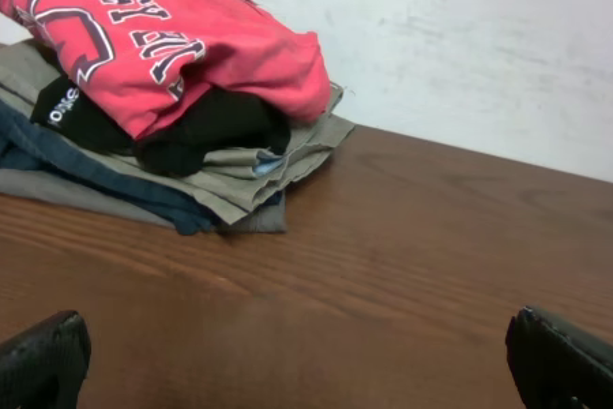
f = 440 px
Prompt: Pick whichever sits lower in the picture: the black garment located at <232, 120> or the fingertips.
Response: the fingertips

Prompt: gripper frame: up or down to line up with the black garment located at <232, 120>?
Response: down

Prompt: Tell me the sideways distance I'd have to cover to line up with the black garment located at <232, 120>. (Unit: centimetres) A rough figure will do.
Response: 5 cm left

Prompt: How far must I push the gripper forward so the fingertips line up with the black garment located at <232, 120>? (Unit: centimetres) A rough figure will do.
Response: 26 cm

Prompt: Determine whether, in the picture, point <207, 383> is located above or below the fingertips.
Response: below

